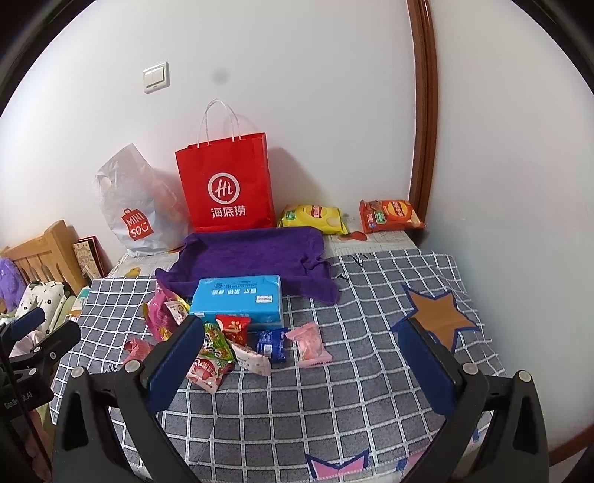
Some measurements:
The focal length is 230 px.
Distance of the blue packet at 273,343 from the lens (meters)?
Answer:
0.338 m.
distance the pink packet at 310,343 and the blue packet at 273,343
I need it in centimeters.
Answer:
5.8 cm.
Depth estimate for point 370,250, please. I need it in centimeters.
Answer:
56.0 cm.
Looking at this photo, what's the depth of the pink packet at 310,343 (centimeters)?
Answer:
34.1 cm.
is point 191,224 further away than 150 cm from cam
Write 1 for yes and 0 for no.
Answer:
0
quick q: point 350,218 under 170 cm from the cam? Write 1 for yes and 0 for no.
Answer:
1
